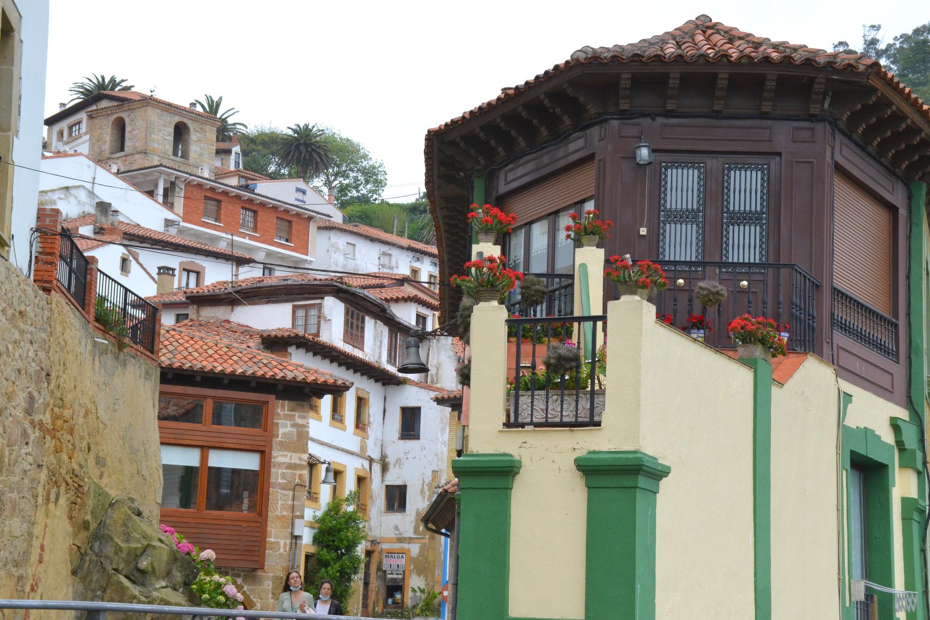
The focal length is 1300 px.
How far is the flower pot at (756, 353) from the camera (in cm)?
1257.8
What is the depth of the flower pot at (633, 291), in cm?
1096.1
